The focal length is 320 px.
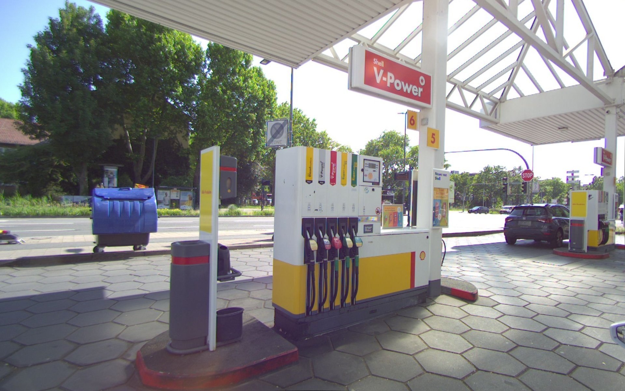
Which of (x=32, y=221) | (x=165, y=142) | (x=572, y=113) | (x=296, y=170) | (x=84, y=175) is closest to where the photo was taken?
(x=296, y=170)

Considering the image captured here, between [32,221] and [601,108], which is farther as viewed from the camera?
[32,221]

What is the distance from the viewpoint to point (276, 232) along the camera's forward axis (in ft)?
11.5

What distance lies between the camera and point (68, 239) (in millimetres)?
9857

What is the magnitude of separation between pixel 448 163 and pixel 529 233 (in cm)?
6892

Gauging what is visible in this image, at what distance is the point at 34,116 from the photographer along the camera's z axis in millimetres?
31858

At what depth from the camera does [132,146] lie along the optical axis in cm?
4185

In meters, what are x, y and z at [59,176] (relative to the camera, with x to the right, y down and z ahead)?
(-27.75, -2.23, 34.76)

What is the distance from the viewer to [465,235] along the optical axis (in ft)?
47.4

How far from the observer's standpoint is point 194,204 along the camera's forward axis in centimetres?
296

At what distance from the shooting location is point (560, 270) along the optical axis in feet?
23.0

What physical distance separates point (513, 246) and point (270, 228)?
9989 millimetres

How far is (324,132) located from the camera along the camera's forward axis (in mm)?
64513

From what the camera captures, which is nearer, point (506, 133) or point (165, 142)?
point (506, 133)

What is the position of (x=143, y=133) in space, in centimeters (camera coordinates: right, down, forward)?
(-2036, -740, 3815)

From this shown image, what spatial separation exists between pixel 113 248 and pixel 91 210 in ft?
3.02

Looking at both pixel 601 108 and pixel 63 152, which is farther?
pixel 63 152

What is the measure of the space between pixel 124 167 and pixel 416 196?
4469 cm

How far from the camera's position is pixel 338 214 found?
3.53 meters

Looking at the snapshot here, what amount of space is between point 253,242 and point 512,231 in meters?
9.45

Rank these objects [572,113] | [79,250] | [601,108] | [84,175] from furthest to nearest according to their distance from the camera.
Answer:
[84,175]
[572,113]
[601,108]
[79,250]

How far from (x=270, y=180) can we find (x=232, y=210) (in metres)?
23.2

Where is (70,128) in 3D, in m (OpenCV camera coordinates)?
(-22.80, -6.18, 29.95)
